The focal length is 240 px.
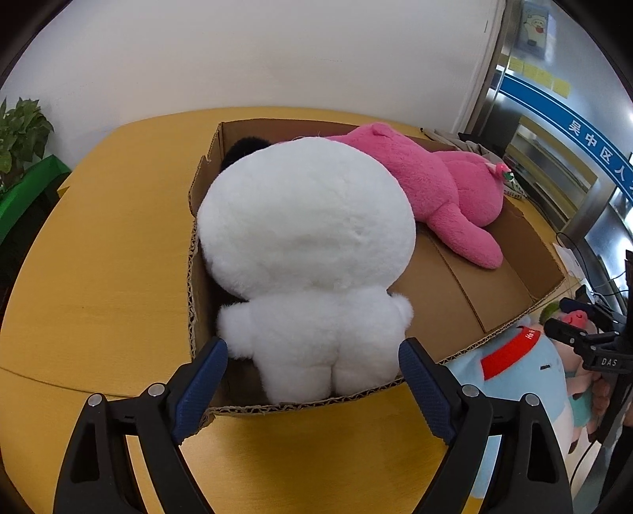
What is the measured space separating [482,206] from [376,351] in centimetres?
27.4

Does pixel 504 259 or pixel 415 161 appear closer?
pixel 415 161

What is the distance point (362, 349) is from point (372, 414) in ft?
0.276

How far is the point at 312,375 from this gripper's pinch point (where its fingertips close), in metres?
0.025

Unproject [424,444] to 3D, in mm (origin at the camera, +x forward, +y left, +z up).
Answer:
(155, -94, -148)

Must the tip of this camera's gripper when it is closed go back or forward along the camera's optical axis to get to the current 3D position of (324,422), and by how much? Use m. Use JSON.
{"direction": "forward", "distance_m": 0.031}

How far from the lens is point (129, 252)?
22.2 centimetres

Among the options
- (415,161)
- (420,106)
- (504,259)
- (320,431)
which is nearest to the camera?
(320,431)

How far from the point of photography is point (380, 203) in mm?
129

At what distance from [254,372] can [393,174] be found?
0.231 metres

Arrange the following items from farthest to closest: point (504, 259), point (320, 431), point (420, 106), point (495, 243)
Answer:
point (420, 106) > point (504, 259) > point (495, 243) > point (320, 431)

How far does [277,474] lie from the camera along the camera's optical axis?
0.430 feet

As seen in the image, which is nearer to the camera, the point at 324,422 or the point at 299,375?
the point at 299,375

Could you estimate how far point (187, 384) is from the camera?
72mm

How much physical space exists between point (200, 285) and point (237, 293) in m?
0.023

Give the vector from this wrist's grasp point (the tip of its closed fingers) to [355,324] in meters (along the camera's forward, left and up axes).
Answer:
(0.002, -0.022, 0.006)

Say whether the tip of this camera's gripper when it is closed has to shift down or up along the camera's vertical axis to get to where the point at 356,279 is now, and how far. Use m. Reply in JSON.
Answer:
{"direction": "up", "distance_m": 0.031}

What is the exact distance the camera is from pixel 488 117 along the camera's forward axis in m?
0.710

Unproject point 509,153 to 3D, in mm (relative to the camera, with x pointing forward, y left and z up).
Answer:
(679, -808, 495)

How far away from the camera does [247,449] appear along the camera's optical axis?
140mm

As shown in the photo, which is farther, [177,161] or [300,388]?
[177,161]

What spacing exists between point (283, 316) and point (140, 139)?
0.618m

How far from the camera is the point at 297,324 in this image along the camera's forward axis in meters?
0.128

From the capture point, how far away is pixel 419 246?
0.290 meters

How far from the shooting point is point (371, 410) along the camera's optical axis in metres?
0.172

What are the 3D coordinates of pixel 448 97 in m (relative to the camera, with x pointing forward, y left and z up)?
(0.677, -0.536, 0.701)

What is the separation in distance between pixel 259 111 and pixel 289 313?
2.246 ft
